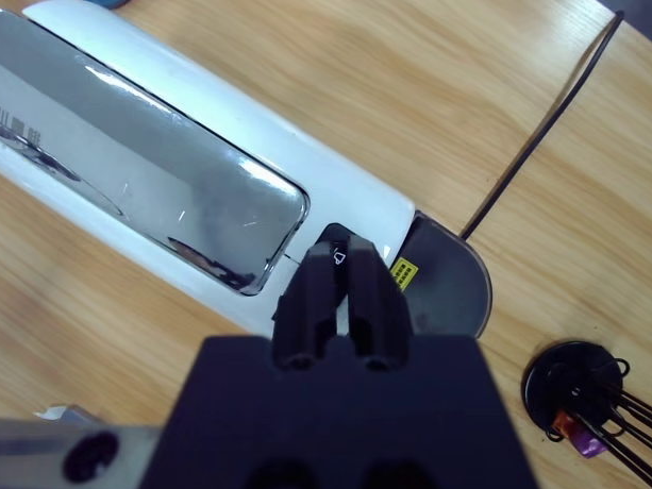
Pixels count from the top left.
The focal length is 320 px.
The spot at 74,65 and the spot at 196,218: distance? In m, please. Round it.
0.08 metres
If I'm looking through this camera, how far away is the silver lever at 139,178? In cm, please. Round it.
13 centimetres
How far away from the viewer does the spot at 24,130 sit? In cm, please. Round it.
13 centimetres
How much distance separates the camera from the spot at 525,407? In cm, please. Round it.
33 centimetres
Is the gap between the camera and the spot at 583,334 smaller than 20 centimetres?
No
